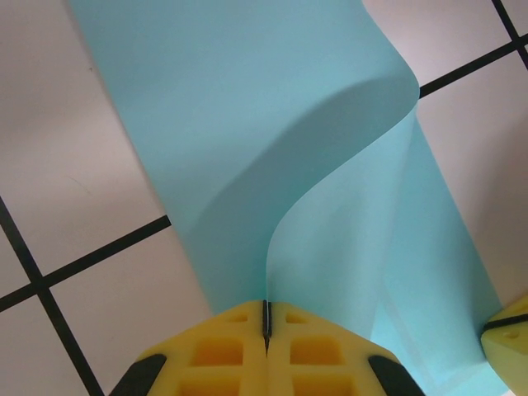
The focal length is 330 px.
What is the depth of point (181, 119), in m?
0.11
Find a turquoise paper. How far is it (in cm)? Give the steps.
Pixel: (266, 110)
Edge pixels: (183, 242), (422, 136)
Size in pixels = sqrt((422 - 183)**2 + (242 - 136)**2) = 261 px
True size ~ 9.6 cm
Distance = focal length * true size / size in pixels = 330 * 9.6 / 261 = 12.1 cm
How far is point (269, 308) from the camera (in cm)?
8.6
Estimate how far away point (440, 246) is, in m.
0.12
